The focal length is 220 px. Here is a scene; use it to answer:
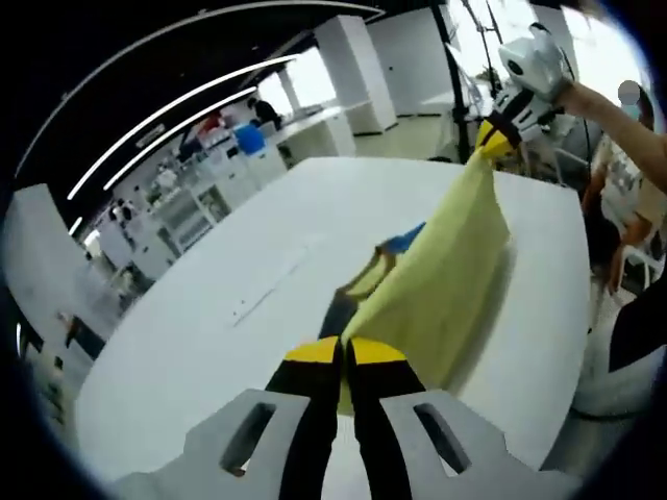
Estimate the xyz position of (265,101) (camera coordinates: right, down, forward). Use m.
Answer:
(-1.609, -2.956, 3.682)

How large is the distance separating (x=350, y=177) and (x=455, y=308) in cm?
63.0

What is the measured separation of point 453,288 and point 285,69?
6.50 m

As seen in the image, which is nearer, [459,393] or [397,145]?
[459,393]

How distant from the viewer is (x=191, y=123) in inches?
169.71

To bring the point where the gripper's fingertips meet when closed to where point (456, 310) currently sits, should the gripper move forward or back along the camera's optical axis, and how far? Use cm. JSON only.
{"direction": "forward", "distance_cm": 7.8}

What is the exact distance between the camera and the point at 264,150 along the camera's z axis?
2.16 meters

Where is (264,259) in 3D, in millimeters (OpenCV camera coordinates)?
(-202, 39, 542)

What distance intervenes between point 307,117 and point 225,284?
3.92m

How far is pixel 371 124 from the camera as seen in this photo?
12.316 ft

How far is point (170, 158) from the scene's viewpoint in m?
4.30

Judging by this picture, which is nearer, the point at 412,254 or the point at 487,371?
the point at 412,254

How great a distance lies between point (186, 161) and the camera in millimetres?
4530

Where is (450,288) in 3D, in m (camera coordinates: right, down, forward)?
(0.102, 0.041, 0.189)

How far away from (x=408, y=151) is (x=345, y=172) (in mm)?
2333

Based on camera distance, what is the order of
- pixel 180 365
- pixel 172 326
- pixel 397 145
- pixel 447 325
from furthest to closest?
pixel 397 145 > pixel 172 326 > pixel 180 365 > pixel 447 325

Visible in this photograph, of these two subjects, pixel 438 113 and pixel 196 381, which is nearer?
pixel 196 381

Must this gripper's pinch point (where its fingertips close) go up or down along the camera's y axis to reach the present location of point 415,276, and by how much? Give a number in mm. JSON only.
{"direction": "up", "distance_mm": 27}

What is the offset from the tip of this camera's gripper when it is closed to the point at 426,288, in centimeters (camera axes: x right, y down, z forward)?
(6.9, -1.6, 4.1)

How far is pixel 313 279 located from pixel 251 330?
0.16m

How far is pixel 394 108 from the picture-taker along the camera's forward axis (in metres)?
4.20

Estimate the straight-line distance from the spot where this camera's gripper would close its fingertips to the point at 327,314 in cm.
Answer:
24.4

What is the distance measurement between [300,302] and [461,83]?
2.886 ft

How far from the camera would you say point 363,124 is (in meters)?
3.83

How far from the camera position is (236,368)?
0.32 metres

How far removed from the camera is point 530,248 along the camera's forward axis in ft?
0.98

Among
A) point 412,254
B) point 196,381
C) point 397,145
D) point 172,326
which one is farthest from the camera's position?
point 397,145
